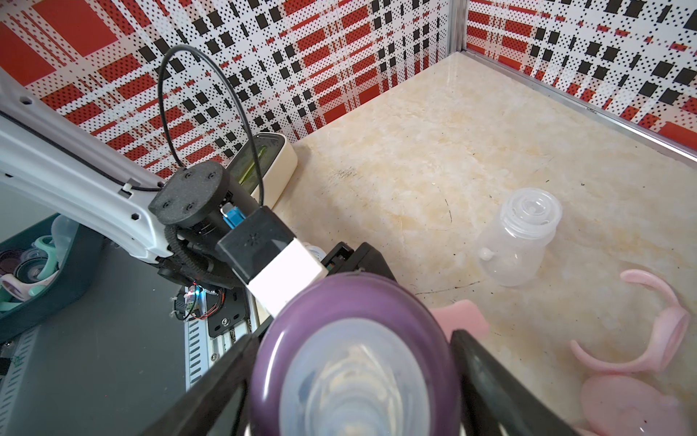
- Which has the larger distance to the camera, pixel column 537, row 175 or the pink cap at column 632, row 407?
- I think pixel column 537, row 175.
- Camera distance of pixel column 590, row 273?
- That's 33.6 centimetres.
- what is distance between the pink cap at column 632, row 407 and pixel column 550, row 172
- I'd say 32.5 centimetres.
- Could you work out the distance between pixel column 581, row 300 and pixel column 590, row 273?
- Roughly 4.2 centimetres in a straight line.
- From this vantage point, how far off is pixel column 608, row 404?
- 24.5 centimetres or so.
